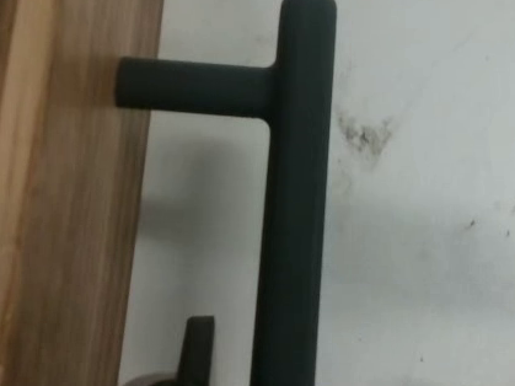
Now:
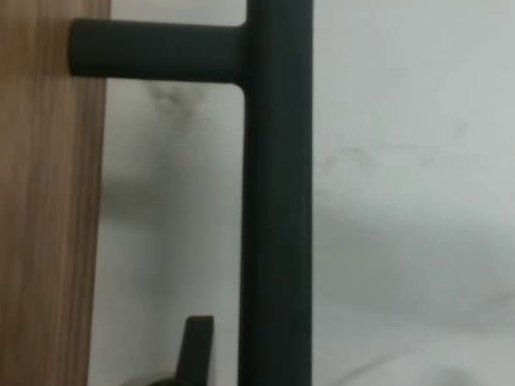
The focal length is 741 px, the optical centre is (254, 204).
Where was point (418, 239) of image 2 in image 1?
out of view
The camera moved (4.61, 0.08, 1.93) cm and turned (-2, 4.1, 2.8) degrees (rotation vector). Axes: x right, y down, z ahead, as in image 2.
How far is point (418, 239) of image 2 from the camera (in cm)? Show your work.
Match in image 1: out of view, so can't triangulate
Depth by eye ≈ 23.4 cm
